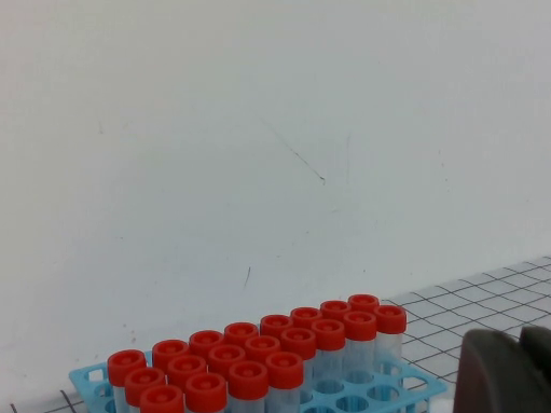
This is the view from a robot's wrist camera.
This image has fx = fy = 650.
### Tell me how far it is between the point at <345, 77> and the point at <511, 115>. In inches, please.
About 13.0 in

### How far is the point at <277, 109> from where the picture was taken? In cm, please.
About 79.4 cm

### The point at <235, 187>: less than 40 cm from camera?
No

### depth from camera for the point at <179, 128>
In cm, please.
About 72.8 cm

